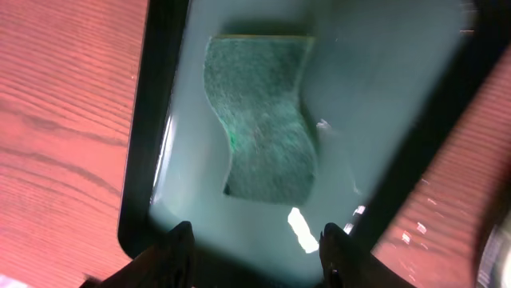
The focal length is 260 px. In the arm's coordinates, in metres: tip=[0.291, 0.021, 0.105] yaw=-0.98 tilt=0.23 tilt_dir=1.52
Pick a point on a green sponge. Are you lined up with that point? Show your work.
Green sponge: pixel (263, 119)
Going straight down, the gripper lands at: (279, 154)
Offset right in the picture: about -0.010 m
Offset up in the picture: about 0.024 m
Picture right, in the arm's axes = (cos(yaw), sin(yaw)) = (cos(-0.98), sin(-0.98)) = (0.557, -0.830)
Picture up, in the arm's axes = (-sin(yaw), cos(yaw)) = (0.830, 0.557)
Move = offset right * picture right + offset up * picture up = -0.010 * (0.557, -0.830) + 0.024 * (0.830, 0.557) = (0.014, 0.022) m
Target = tip + move = (0.291, 0.021) + (0.014, 0.022) = (0.305, 0.043) m
Distance to move = sqrt(0.014^2 + 0.022^2) = 0.026 m
Lined up (within 0.02 m)? 0.026 >= 0.02, so no
